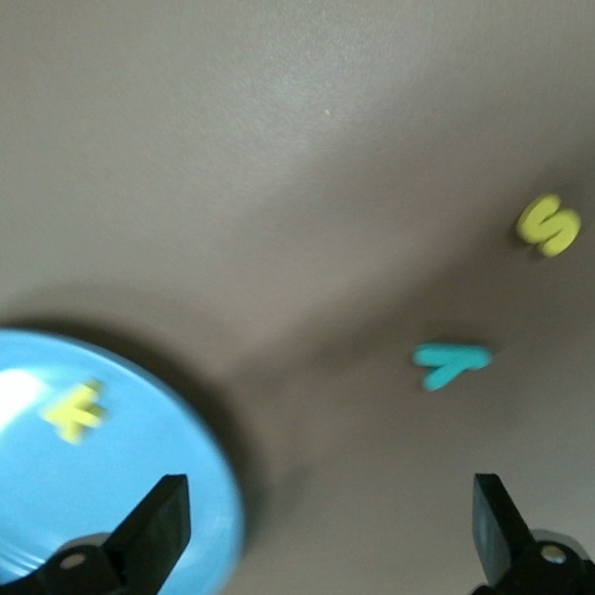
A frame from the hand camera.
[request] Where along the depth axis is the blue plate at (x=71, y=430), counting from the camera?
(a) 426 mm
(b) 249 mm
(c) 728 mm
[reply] (b)
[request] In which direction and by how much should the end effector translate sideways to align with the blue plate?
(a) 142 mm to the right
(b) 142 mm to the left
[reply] (b)
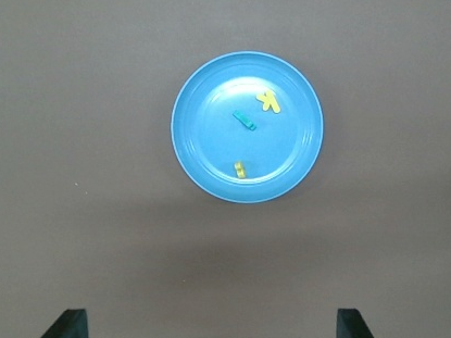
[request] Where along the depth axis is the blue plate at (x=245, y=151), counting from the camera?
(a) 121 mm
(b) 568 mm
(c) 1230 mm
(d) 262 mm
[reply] (b)
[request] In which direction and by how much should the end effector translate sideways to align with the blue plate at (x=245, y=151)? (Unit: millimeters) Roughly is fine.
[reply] 16 mm to the right
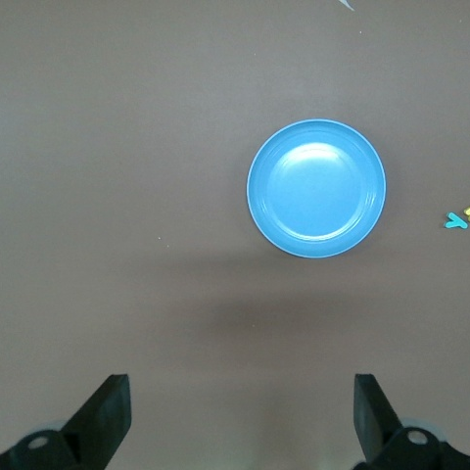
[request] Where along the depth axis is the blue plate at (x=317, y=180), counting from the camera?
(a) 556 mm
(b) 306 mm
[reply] (a)
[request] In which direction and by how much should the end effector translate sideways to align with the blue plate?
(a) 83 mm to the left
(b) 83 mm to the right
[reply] (b)
